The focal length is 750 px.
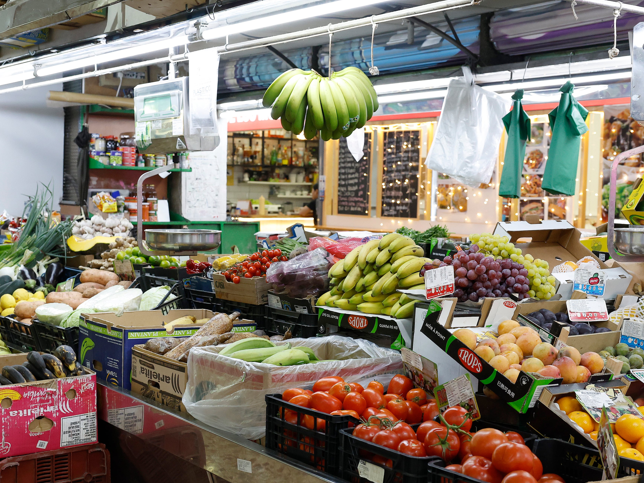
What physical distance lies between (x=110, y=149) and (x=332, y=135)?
522cm

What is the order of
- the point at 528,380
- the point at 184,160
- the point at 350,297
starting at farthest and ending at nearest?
the point at 184,160
the point at 350,297
the point at 528,380

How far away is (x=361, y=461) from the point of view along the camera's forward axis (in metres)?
1.98

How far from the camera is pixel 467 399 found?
6.83 feet

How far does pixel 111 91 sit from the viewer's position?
883cm

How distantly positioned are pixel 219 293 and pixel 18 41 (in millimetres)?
2799

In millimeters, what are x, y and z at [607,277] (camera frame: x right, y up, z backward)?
(1290, -164, -3340)

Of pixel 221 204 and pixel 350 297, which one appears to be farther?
pixel 221 204

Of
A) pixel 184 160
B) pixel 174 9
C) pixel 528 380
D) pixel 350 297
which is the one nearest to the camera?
pixel 528 380

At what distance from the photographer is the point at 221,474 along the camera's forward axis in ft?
8.33

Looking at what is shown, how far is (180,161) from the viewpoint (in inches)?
182

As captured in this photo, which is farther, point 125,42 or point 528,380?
point 125,42

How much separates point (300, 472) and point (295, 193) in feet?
39.6

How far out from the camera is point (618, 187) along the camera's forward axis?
24.7 feet

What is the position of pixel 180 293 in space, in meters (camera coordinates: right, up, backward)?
(-0.76, -0.28, -4.05)

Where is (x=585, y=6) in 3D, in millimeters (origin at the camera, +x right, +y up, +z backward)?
(1682, 1498, -4764)

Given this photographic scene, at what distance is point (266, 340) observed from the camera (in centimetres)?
305

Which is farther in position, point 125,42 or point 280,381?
point 125,42

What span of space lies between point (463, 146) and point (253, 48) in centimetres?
242

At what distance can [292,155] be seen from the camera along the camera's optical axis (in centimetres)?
1378

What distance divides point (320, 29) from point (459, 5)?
70cm

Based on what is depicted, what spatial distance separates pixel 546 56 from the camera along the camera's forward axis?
5.44m

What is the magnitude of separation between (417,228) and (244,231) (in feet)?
7.53
